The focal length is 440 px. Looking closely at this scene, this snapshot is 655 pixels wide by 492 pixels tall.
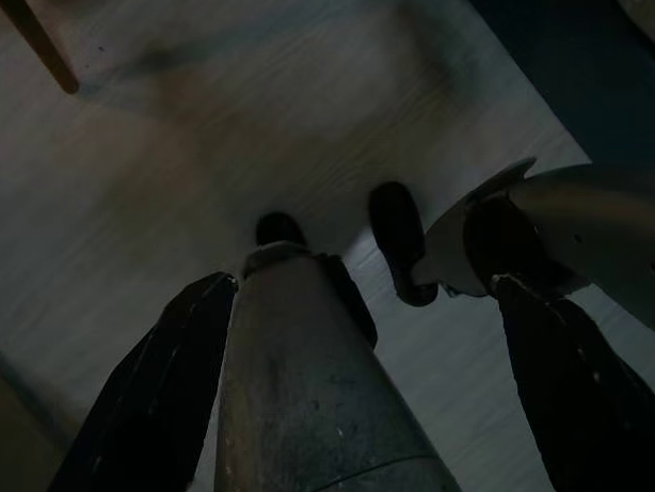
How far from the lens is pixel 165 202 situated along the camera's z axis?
60.7cm

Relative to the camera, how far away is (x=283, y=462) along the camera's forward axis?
0.124 m

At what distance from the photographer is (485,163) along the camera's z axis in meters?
0.637

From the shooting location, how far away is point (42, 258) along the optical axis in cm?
60.0

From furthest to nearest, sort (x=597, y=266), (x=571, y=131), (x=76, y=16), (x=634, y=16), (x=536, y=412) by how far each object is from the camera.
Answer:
(x=571, y=131) > (x=76, y=16) > (x=634, y=16) > (x=597, y=266) > (x=536, y=412)

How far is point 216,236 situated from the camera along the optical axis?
0.624 m

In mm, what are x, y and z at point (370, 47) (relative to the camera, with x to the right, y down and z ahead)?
(60, -278, 594)

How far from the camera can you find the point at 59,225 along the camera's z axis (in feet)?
1.955

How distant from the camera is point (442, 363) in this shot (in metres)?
0.691

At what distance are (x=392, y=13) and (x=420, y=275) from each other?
0.375 metres

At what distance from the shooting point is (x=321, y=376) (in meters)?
0.149

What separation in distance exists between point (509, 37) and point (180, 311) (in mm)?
652

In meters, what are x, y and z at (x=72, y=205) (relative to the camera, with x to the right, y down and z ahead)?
(-0.353, -0.056, 0.593)

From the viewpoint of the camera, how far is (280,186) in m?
0.619

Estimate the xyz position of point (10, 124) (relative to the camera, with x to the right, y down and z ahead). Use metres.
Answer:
(-0.419, -0.161, 0.567)

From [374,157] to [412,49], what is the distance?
158 millimetres

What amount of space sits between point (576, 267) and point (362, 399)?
0.173 meters

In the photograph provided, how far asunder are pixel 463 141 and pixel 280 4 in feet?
1.051

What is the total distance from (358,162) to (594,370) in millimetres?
568

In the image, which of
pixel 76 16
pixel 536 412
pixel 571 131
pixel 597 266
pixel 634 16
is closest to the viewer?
pixel 536 412

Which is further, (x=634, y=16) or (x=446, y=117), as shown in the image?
(x=446, y=117)

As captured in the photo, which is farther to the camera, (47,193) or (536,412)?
(47,193)

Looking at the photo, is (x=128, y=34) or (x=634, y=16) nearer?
(x=634, y=16)
